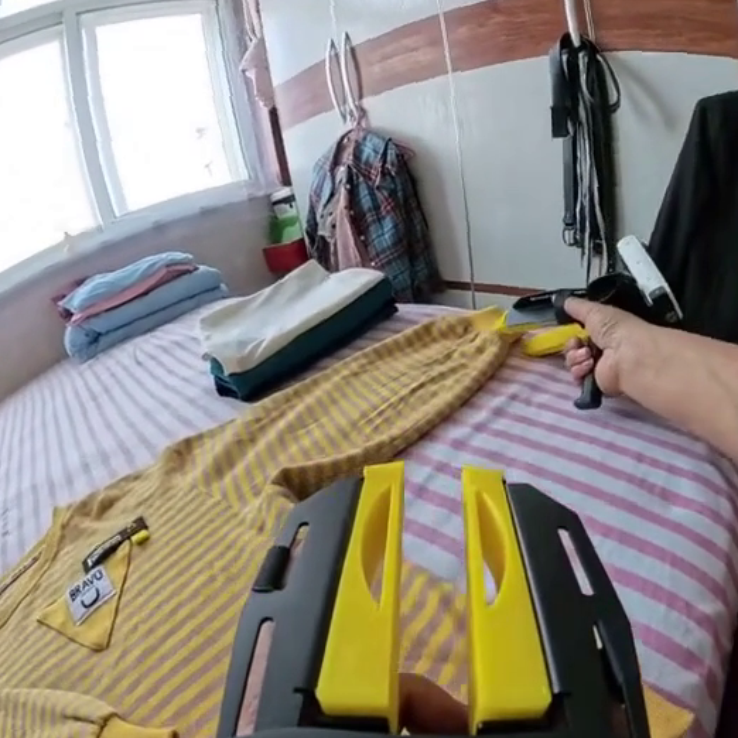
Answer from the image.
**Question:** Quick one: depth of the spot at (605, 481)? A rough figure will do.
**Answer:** 0.3 meters.

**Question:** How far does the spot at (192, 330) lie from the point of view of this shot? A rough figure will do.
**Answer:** 1.2 meters.

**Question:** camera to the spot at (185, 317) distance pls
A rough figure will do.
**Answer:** 1.4 meters.

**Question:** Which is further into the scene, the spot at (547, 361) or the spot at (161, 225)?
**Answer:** The spot at (161, 225).

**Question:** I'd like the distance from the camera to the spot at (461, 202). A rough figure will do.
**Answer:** 1.4 meters.

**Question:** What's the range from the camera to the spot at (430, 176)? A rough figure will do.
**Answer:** 1.5 meters.

